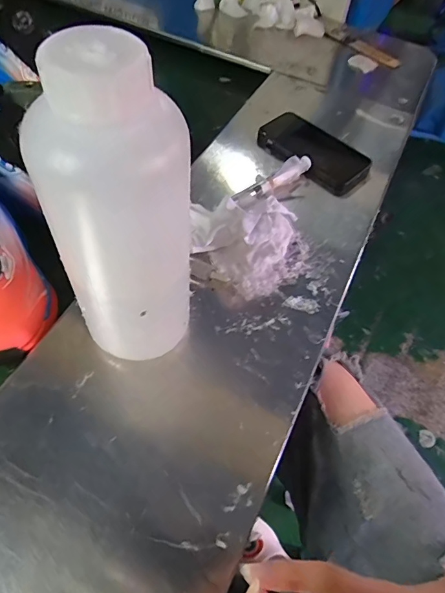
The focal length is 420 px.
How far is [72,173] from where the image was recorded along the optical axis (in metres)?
0.221

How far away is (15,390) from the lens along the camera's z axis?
36.3cm

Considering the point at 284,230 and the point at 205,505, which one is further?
the point at 284,230

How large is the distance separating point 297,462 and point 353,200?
1.040 ft

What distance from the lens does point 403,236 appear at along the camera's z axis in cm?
150.9

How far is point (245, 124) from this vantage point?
1.939 feet

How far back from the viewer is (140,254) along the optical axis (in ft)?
0.871

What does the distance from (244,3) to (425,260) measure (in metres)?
1.047

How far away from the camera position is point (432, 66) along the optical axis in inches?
29.29

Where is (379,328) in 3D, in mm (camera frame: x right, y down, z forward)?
(477, 97, 1286)

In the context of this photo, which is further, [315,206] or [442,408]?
[442,408]

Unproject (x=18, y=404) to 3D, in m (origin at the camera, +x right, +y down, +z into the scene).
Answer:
(-0.171, 0.091, 0.355)

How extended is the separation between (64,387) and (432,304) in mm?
1337

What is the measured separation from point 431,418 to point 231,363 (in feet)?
3.241

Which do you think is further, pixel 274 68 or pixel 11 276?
pixel 274 68

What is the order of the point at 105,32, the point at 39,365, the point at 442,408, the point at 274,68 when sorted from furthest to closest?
the point at 442,408
the point at 274,68
the point at 39,365
the point at 105,32

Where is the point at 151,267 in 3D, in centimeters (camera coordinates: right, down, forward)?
(-4.6, -1.9, 27.4)

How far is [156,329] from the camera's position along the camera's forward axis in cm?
32.8

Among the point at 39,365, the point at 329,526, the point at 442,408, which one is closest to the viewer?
the point at 39,365

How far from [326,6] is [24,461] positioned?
871 millimetres

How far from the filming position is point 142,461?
33.7 cm

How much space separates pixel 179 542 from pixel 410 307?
51.39 inches

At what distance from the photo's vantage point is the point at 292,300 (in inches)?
17.10
